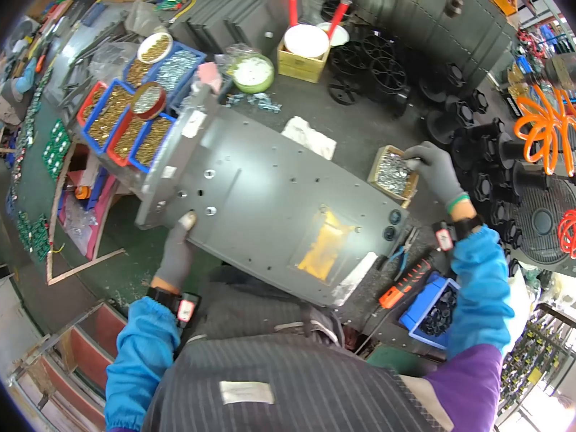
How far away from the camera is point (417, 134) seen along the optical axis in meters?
0.53

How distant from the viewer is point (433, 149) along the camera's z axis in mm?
340

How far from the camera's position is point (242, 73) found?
0.46m

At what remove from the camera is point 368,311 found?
1.855ft

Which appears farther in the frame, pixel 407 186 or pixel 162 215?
pixel 407 186

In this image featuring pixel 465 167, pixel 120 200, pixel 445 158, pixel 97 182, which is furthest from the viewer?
pixel 120 200

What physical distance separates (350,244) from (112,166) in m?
0.66

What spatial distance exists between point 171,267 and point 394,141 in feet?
1.99

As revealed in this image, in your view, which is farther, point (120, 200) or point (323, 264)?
point (120, 200)

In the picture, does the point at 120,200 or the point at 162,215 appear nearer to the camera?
the point at 162,215

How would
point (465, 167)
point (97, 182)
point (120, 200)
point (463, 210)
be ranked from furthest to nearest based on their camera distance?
point (120, 200), point (97, 182), point (465, 167), point (463, 210)

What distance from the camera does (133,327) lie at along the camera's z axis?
24.7cm

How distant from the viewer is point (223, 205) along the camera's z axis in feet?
1.23

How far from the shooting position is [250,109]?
49.5 cm

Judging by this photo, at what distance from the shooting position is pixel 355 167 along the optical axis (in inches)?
20.63

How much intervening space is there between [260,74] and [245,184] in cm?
31.3

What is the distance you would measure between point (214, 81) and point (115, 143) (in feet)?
1.05

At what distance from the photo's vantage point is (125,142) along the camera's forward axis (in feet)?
1.51

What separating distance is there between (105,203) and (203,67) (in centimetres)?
91.8

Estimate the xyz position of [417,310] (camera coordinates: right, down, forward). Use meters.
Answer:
(0.383, 0.282, 0.532)

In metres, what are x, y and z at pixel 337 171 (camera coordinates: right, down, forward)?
(0.087, -0.078, 0.379)

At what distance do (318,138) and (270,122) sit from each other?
0.12 meters

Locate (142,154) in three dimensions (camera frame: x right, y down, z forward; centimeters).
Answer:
(-37.3, -15.4, 45.9)
